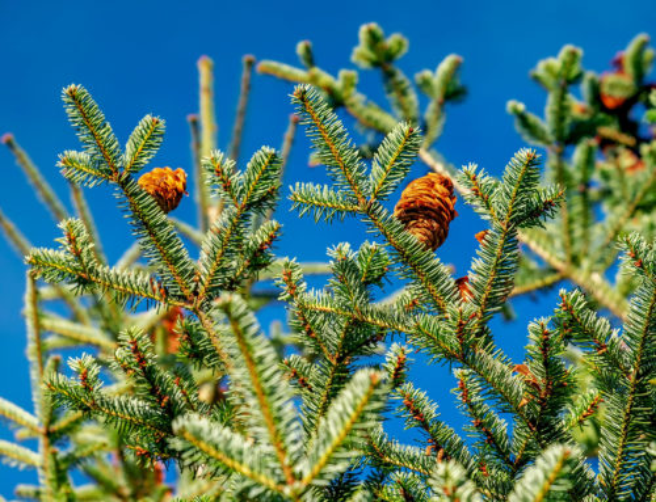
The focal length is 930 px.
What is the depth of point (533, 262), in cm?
109.6
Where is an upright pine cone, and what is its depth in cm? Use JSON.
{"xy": [428, 209], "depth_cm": 57.6}
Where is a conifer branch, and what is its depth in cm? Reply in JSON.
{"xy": [206, 131], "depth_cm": 110.4}
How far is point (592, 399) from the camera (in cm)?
52.2
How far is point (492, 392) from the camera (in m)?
0.521
